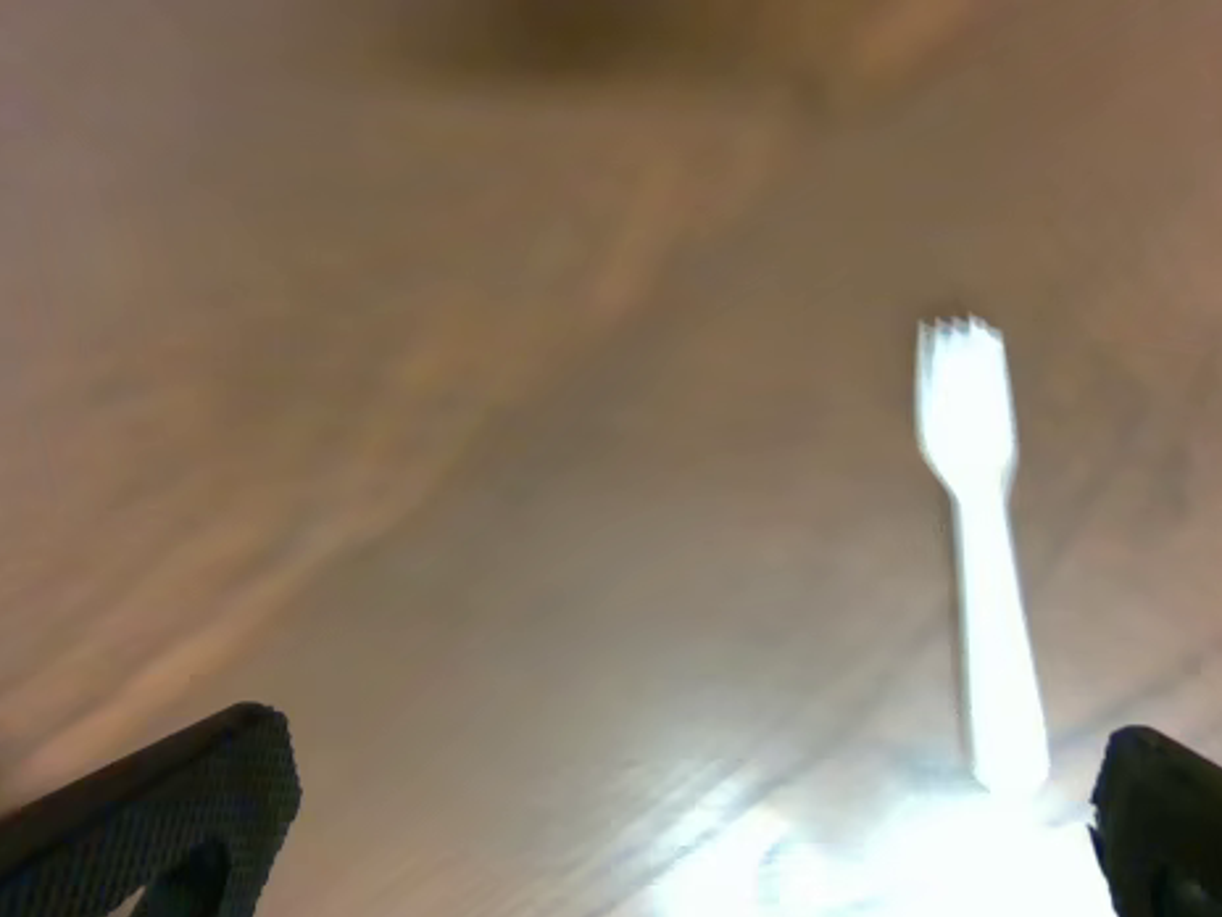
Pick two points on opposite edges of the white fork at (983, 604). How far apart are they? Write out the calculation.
True size ≈ 16.7 cm
Opposite edges: (954, 316), (1002, 794)
Size in pixels = sqrt((1002 - 954)^2 + (794 - 316)^2) = 480 px
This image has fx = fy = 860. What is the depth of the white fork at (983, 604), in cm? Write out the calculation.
Distance from the camera = focal length * true size / size in pixels = 860 * 16.7 / 480 = 29.9 cm
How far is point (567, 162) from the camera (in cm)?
29.1
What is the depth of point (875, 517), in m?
0.294
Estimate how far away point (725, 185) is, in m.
0.288
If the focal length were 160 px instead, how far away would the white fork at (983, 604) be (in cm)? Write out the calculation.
Distance from the camera = focal length * true size / size in pixels = 160 * 16.7 / 480 = 5.6 cm
